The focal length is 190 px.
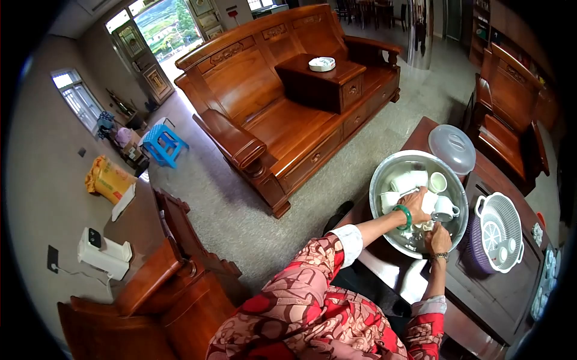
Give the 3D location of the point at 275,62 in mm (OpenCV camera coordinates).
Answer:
(-102, -877, 1175)

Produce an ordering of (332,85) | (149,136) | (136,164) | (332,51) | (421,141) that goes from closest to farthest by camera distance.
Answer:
(421,141) → (332,85) → (332,51) → (149,136) → (136,164)

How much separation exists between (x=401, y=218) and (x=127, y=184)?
6.372 ft

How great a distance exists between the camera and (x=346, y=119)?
1117 mm

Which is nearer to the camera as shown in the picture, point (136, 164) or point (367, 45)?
point (367, 45)

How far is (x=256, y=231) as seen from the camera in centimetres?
119.1

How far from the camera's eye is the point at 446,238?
12.90 inches

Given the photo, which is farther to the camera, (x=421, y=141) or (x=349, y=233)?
(x=421, y=141)

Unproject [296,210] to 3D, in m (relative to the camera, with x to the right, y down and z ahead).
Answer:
(0.046, 0.204, 1.207)

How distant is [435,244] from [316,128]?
915 millimetres

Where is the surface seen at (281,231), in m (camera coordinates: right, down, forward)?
(-0.050, 0.332, 1.149)

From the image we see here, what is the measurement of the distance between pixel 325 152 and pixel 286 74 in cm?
67.5

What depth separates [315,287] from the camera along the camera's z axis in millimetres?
215

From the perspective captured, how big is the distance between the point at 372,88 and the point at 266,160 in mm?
953

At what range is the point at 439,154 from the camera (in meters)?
0.568

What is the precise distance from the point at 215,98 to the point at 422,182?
1.217 m

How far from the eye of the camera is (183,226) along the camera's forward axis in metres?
1.024

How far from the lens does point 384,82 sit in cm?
121.4

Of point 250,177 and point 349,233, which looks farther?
point 250,177

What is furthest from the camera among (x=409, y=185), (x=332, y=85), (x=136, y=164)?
(x=136, y=164)

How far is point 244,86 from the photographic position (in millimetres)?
1131

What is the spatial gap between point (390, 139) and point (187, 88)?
4.966ft

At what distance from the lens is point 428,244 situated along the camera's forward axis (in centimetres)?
34.6
